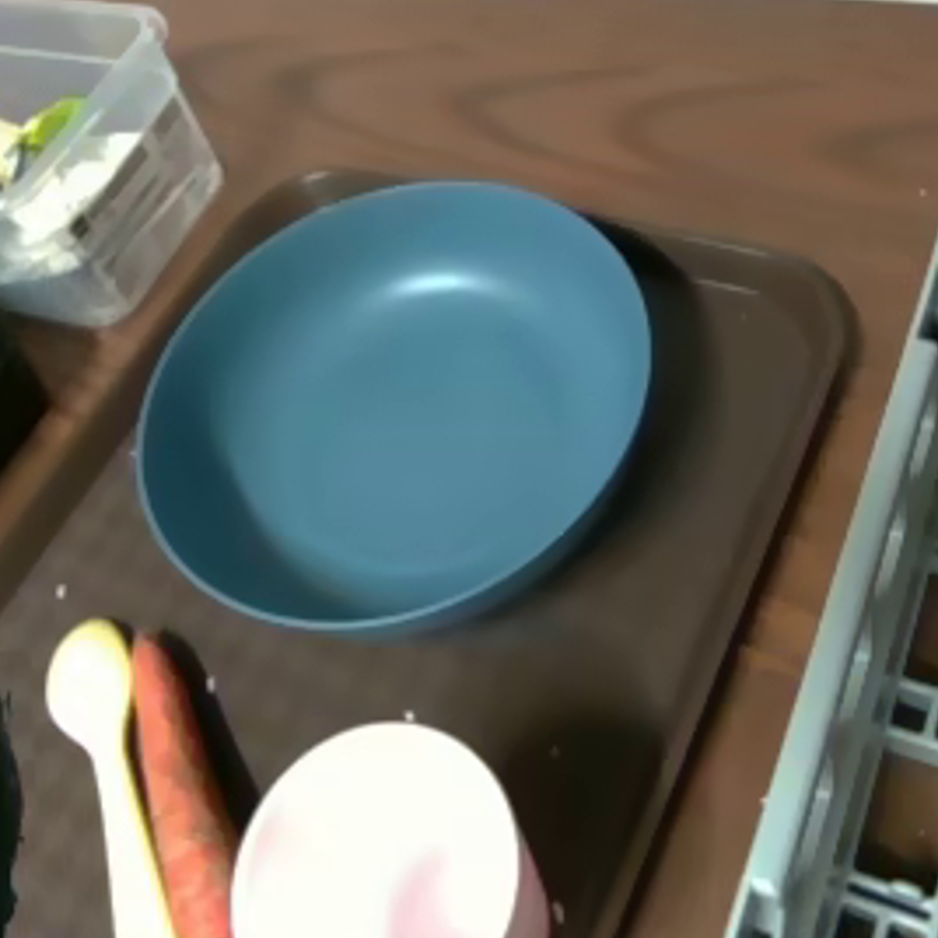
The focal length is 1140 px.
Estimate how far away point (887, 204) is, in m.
0.491
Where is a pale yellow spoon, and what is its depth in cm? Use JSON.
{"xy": [92, 680], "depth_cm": 42.8}
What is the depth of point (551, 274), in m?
0.472
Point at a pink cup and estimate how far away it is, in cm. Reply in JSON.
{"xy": [390, 901], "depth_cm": 28.4}
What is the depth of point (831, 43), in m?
0.558
